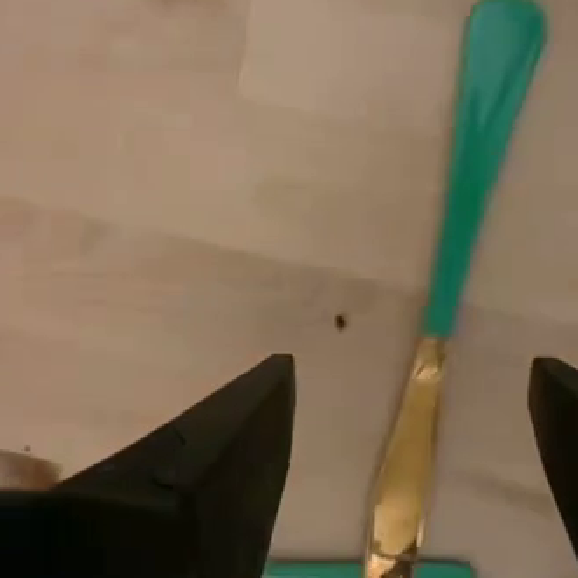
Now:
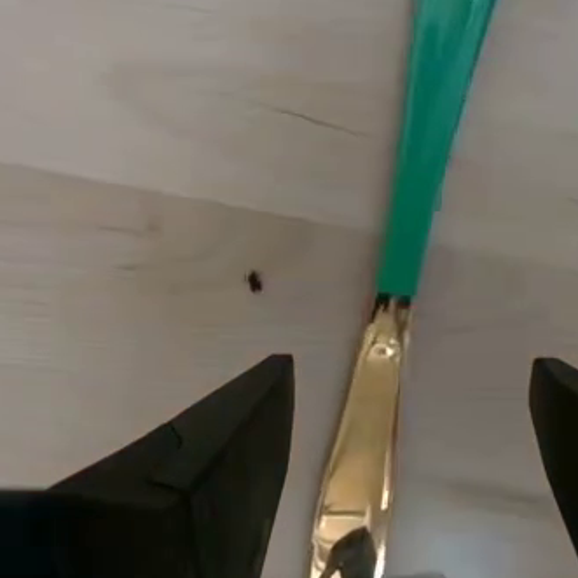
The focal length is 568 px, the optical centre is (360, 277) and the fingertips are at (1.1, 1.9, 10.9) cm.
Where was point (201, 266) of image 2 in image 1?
[305, 309]
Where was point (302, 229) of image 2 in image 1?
[374, 287]
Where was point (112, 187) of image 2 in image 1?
[252, 255]
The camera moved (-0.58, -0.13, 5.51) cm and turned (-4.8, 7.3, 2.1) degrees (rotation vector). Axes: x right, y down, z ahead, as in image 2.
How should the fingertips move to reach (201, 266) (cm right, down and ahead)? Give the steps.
Same point in image 1: (305, 309)
Lens distortion: small
Without the rotation = (305, 309) rotated by (4.8, -7.3, -2.1) degrees = (231, 265)
Parallax in x = 231 − 201 = 30 px
Pixels from centre = 231 − 360 = -129 px
Depth = (focal length × move right − pixels from centre × move ahead) ÷ parallax = (568 × (-0.58) − (-129) × 5.51) ÷ 30 = (-329.44 − (-710.79)) ÷ 30 = 381.35 ÷ 30 = 12.7 cm
Right of the camera = (x − centre x) × depth ÷ focal length = (201 − 360) × 12.7 ÷ 568 = -3.6 cm
Down from the camera = (y − centre y) × depth ÷ focal length = (266 − 277) × 12.7 ÷ 568 = -0.2 cm
From the fingertips = (right, down, depth) − fingertips = (-3.6, -0.2, 12.7) − (1.1, 1.9, 10.9) = (-4.7, -2.1, 1.8) cm
If I closed now, would that point be between the fingertips? no
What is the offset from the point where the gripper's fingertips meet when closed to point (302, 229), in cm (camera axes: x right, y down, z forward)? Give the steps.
Same point in image 1: (374, 287)
Lens distortion: small
Without the rotation = (374, 287) rotated by (4.8, -7.3, -2.1) degrees = (301, 240)
Parallax in y = 240 − 229 = 11 px
Pixels from centre = 240 − 277 = -37 px
Depth = (focal length × move down − pixels from centre × move ahead) ÷ parallax = (568 × (-0.13) − (-37) × 5.51) ÷ 11 = (-73.84 − (-203.87)) ÷ 11 = 130.03 ÷ 11 = 11.8 cm
Right of the camera = (x − centre x) × depth ÷ focal length = (302 − 360) × 11.8 ÷ 568 = -1.2 cm
Down from the camera = (y − centre y) × depth ÷ focal length = (229 − 277) × 11.8 ÷ 568 = -1.0 cm
From the fingertips = (right, down, depth) − fingertips = (-1.2, -1.0, 11.8) − (1.1, 1.9, 10.9) = (-2.3, -2.9, 0.9) cm
If I closed now, would that point be between the fingertips? no
